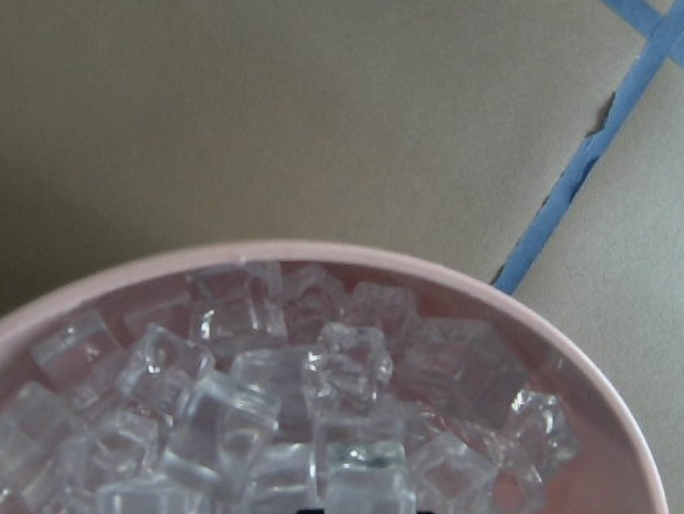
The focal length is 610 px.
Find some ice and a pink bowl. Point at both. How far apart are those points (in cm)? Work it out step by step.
Ice: pixel (225, 427), depth: about 16.2 cm
Pink bowl: pixel (609, 493), depth: about 16.1 cm
Offset in the image plane: about 10.3 cm
Depth offset = 16.2 - 16.1 = 0.1 cm
Total distance = sqrt(offset in the image plane^2 + depth offset^2) = sqrt(10.3^2 + 0.1^2) = 10.3 cm
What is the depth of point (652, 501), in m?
0.146
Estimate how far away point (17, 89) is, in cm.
19.6
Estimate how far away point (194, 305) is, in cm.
17.4
